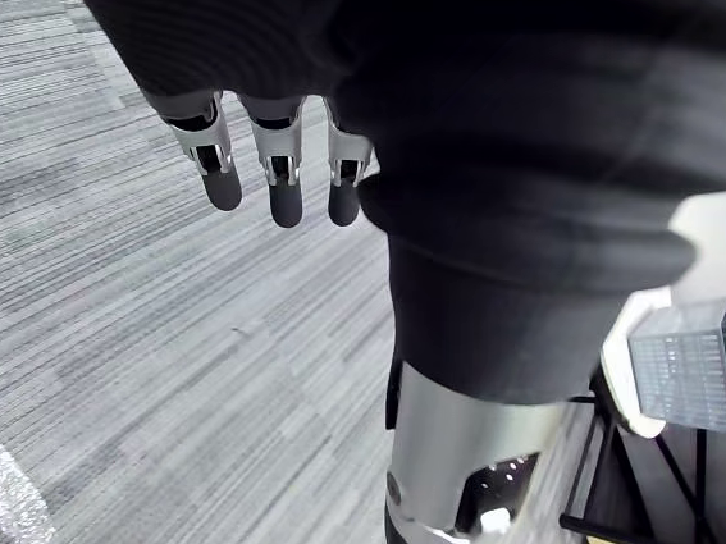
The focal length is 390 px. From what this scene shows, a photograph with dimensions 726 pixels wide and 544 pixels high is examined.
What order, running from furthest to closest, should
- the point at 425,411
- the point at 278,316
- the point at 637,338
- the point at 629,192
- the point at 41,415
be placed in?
1. the point at 637,338
2. the point at 278,316
3. the point at 41,415
4. the point at 425,411
5. the point at 629,192

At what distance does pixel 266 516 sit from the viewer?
2.192 ft

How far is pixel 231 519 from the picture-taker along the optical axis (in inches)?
24.79

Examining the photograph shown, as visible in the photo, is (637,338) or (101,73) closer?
(101,73)

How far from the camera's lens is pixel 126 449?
0.549m

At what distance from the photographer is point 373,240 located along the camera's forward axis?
912 mm

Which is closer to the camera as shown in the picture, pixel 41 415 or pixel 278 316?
pixel 41 415

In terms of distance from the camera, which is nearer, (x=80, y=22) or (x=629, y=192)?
(x=629, y=192)

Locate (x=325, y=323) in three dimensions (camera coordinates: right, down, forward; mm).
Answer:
(-77, 106, 797)

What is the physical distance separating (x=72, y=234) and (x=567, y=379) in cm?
65.1

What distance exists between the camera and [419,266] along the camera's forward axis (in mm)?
65

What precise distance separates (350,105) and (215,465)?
2.287ft

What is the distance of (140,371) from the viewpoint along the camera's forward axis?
0.571 meters

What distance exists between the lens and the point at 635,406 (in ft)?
3.400

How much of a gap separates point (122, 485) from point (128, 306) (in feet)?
0.818

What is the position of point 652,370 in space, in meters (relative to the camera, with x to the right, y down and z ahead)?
(0.762, 0.260, 1.026)

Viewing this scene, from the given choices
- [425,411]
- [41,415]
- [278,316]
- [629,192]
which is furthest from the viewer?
[278,316]

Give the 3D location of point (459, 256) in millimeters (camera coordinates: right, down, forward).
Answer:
(14, -2, 57)

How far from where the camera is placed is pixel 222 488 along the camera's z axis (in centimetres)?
62.6

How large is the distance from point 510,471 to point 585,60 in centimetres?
6.4

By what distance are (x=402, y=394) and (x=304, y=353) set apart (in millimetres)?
699

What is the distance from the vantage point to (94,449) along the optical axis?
52.6cm

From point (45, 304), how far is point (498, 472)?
627mm
